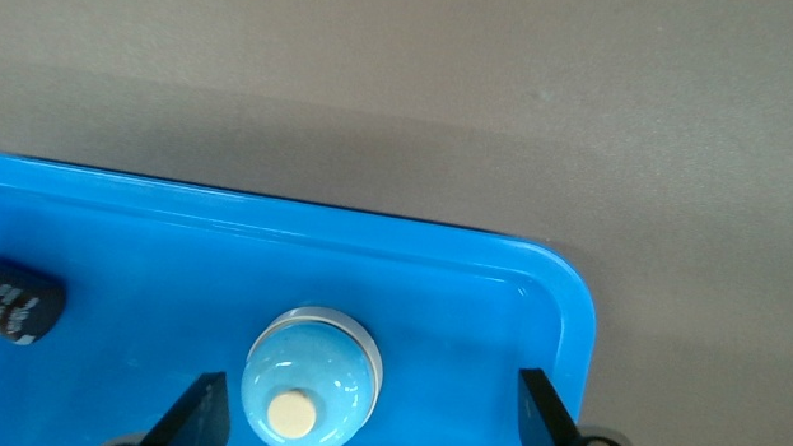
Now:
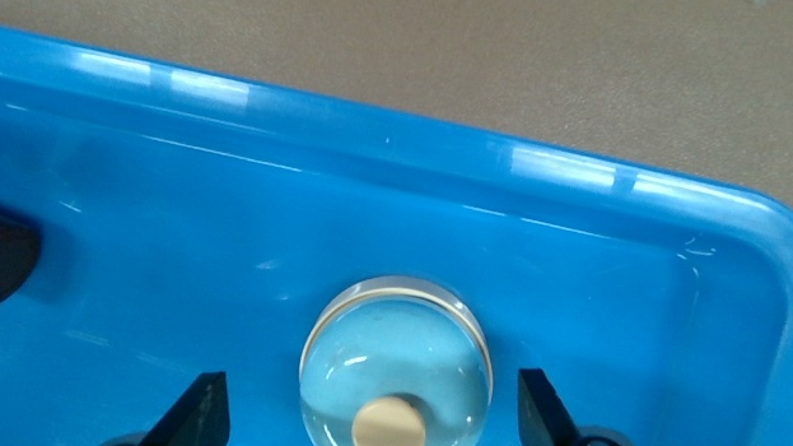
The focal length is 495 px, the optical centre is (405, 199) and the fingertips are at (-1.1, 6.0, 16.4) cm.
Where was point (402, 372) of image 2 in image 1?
[301, 374]
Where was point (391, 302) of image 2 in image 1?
[299, 327]
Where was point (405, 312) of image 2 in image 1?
[306, 334]
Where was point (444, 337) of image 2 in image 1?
[332, 348]
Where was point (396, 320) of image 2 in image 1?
[299, 339]
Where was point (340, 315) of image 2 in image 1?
[270, 335]
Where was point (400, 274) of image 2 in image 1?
[315, 305]
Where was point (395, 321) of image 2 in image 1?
[298, 340]
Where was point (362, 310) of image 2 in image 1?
[280, 333]
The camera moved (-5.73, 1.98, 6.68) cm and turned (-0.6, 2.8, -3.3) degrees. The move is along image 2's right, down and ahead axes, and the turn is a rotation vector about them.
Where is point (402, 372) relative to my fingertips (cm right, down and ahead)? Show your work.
Same point in image 1: (301, 374)
Lens distortion: small
Without the rotation = (301, 374) rotated by (0.6, -2.8, 3.3) degrees = (266, 363)
Shift in x = 266 - 402 = -136 px
Pixels from centre = 266 - 405 = -139 px
Depth = (focal length * move right - pixels from centre * move ahead) / shift = (495 * (-5.73) - (-139) * 6.68) / (-136) = (-2836.35 - (-928.52)) / (-136) = -1907.83 / (-136) = 14.0 cm
Right of the camera = (x - centre x) * depth / focal length = (402 - 405) * 14.0 / 495 = -0.1 cm
Down from the camera = (y - centre y) * depth / focal length = (372 - 199) * 14.0 / 495 = 4.9 cm
From the fingertips = (right, down, depth) - fingertips = (-0.1, 4.9, 14.0) - (-1.1, 6.0, 16.4) = (1.0, -1.1, -2.4) cm
Would closing now pinch that exact spot? maybe
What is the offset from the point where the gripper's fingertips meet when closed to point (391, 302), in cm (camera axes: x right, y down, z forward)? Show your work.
Same point in image 1: (299, 327)
Lens distortion: small
Without the rotation = (299, 327) rotated by (0.6, -2.8, 3.3) degrees = (267, 316)
Shift in x = 267 - 391 = -124 px
Pixels from centre = 267 - 405 = -138 px
Depth = (focal length * move right - pixels from centre * move ahead) / shift = (495 * (-5.73) - (-138) * 6.68) / (-124) = (-2836.35 - (-921.84)) / (-124) = -1914.51 / (-124) = 15.4 cm
Right of the camera = (x - centre x) * depth / focal length = (391 - 405) * 15.4 / 495 = -0.4 cm
Down from the camera = (y - centre y) * depth / focal length = (302 - 199) * 15.4 / 495 = 3.2 cm
From the fingertips = (right, down, depth) - fingertips = (-0.4, 3.2, 15.4) - (-1.1, 6.0, 16.4) = (0.7, -2.8, -1.0) cm
Would closing now pinch that exact spot? no
